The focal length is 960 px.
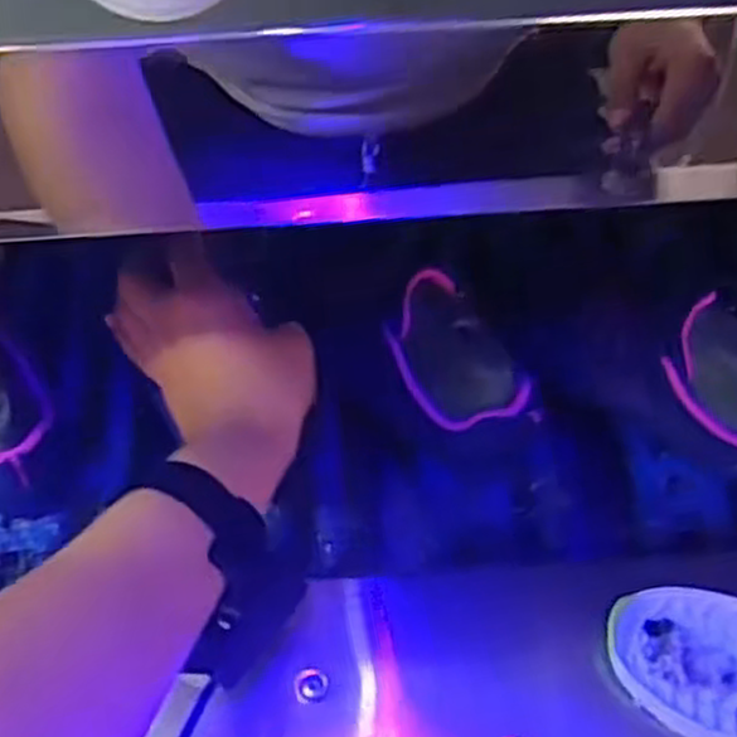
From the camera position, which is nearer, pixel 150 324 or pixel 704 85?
pixel 150 324

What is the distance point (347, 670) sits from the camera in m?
0.57

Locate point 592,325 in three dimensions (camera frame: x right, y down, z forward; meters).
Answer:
(0.149, -0.028, 0.628)

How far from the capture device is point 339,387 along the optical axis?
0.69 metres

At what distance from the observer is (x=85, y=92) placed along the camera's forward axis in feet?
1.71

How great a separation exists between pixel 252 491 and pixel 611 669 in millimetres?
225

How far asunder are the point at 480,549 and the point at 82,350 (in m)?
0.32

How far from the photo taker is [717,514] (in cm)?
61.3

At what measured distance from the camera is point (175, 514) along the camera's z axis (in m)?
0.41

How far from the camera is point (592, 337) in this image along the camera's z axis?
629 millimetres

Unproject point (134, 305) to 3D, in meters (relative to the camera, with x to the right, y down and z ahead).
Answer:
(-0.126, -0.034, 0.522)

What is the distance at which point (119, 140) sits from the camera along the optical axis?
529 millimetres

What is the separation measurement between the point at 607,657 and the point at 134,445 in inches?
13.27

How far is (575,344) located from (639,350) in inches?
2.20

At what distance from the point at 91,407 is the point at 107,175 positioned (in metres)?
0.20

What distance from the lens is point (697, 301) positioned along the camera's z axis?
582mm

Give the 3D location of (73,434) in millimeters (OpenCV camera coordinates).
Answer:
(-202, 46, 663)

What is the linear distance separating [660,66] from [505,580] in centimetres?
36.9

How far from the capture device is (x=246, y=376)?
0.48 metres
